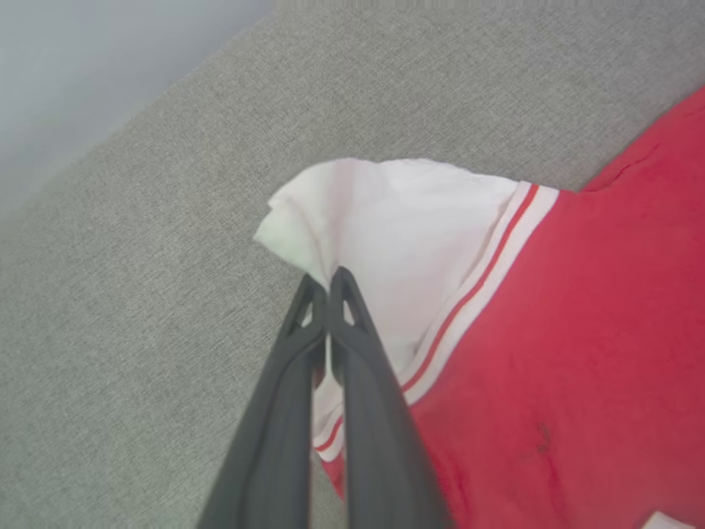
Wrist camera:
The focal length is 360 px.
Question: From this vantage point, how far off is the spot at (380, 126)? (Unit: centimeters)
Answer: I'd say 21 centimetres.

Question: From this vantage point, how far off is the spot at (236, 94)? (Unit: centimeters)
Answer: I'd say 22 centimetres.

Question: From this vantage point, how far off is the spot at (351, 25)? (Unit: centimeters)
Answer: I'd say 22 centimetres.

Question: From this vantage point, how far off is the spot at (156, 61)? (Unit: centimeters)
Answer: I'd say 35 centimetres.

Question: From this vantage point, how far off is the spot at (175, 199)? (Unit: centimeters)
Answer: I'd say 21 centimetres.

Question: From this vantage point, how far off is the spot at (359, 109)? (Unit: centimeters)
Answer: I'd say 21 centimetres.

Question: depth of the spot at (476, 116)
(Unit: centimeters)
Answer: Depth: 20 centimetres.

